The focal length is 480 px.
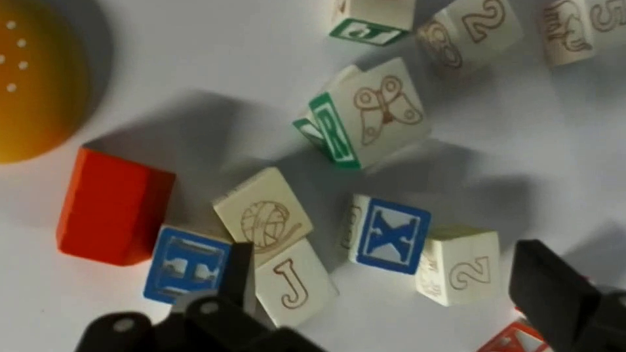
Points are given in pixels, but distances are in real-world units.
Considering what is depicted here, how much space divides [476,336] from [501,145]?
0.103 metres

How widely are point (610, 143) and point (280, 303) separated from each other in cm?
20.7

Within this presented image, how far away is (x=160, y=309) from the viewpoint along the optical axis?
0.701ft

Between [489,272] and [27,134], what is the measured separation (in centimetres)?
20.6

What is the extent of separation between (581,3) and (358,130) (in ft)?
0.456

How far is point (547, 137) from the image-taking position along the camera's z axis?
264 mm

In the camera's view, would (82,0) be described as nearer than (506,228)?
Yes

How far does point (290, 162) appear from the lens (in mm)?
227

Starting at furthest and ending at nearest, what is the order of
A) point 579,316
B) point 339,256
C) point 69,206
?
point 339,256 → point 69,206 → point 579,316

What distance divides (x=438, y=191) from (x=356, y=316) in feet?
0.249

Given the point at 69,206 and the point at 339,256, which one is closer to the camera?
the point at 69,206

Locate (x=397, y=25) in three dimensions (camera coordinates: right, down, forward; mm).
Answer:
(35, -62, 205)

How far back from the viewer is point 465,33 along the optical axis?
0.213m

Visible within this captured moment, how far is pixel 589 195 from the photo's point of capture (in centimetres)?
27.3

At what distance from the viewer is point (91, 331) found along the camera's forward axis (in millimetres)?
103

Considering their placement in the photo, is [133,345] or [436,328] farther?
[436,328]

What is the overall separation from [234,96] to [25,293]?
12.4 centimetres

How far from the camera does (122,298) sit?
8.23 inches

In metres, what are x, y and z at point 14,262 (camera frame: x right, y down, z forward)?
(-0.126, 0.037, 0.197)

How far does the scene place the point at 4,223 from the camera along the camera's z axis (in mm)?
196

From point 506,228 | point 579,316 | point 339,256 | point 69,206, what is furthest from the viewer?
point 506,228

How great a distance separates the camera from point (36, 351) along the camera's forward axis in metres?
0.201

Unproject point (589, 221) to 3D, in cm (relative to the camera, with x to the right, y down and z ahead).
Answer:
(15.4, 2.6, 27.4)
